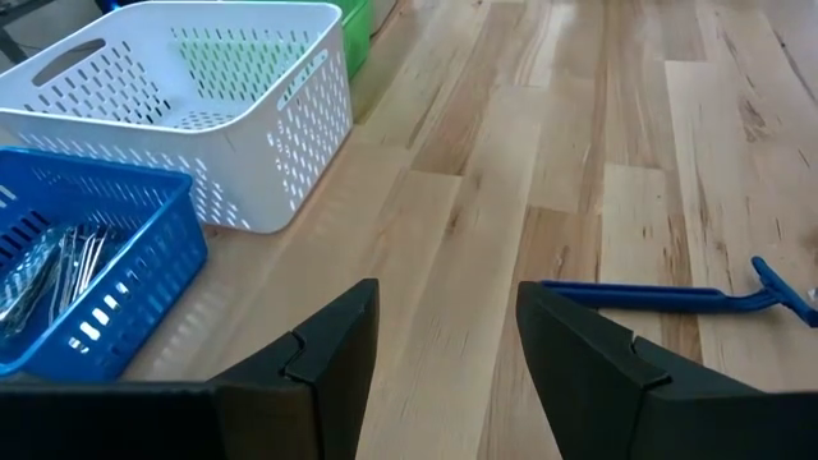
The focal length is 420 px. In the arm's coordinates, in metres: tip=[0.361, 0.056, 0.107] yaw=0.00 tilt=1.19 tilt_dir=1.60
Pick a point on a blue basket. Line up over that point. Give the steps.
Blue basket: at (60, 189)
Going straight down, the gripper lands at: (452, 445)
Offset right in the picture ≈ -0.243 m
Offset up in the picture ≈ 0.147 m
Picture right, in the arm's axes = (cos(yaw), sin(yaw)) = (cos(0.00), sin(0.00)) = (1.000, 0.000)
Picture up, in the arm's axes = (-sin(yaw), cos(yaw)) = (0.000, 1.000)
Move = offset right × picture right + offset up × picture up = -0.243 × (1.000, 0.000) + 0.147 × (0.000, 1.000) = (-0.243, 0.147) m
New position = tip + move = (0.361, 0.056) + (-0.243, 0.147) = (0.118, 0.203) m
Distance to move = √((-0.243)² + 0.147²) = 0.284 m
Lined up to begin with (within 0.02 m)? 0.284 ≥ 0.02, so no
